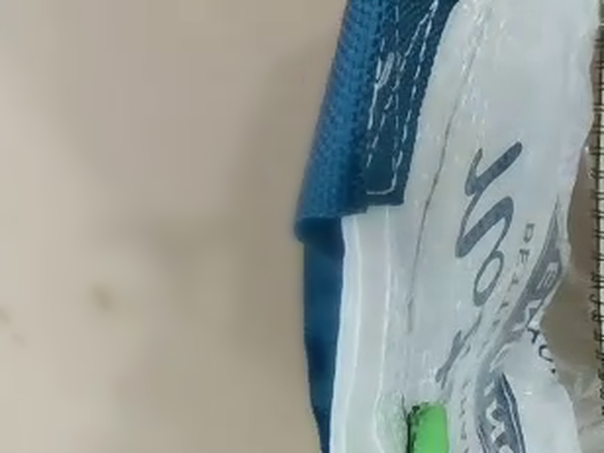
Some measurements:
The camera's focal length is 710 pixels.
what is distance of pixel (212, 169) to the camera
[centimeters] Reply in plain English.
Depth: 35.7 cm.
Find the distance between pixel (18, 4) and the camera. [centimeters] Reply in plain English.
Maybe 36.8 cm.
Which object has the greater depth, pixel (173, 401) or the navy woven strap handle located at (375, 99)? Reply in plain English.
Farther: pixel (173, 401)
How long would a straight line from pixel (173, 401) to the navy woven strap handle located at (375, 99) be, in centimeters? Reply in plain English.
Close to 28.2 cm.
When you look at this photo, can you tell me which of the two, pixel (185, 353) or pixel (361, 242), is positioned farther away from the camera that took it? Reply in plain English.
My answer is pixel (185, 353).
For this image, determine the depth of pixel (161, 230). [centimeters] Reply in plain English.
Approximately 35.8 cm.
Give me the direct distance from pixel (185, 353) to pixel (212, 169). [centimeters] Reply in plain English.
About 9.3 cm, straight-line.
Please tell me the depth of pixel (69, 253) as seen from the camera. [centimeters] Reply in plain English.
Somewhere near 36.0 cm.
